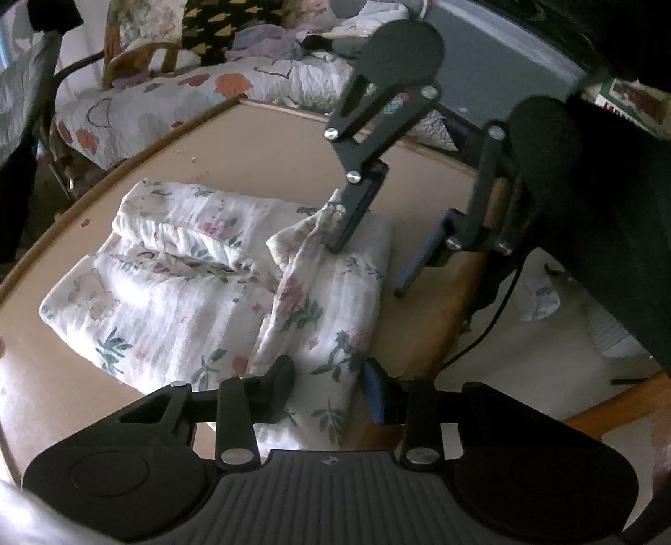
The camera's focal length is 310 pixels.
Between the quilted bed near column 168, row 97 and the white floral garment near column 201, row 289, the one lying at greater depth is the quilted bed.
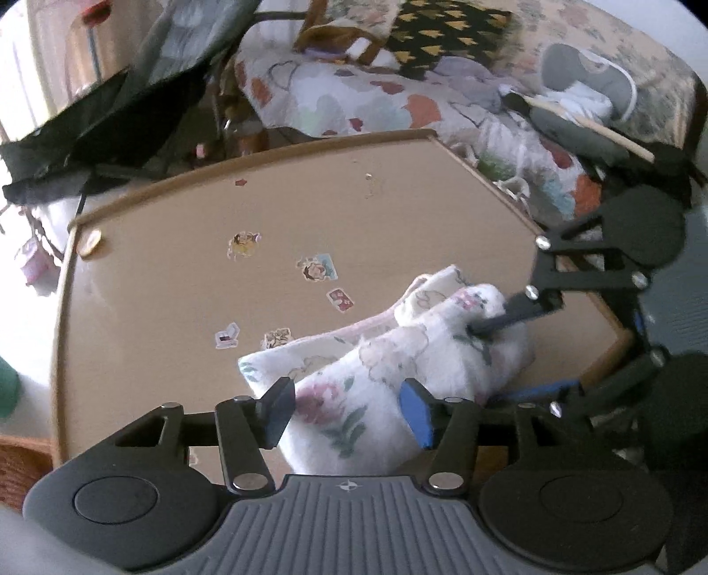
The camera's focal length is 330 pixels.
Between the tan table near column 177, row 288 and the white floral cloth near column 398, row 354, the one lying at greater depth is the tan table.
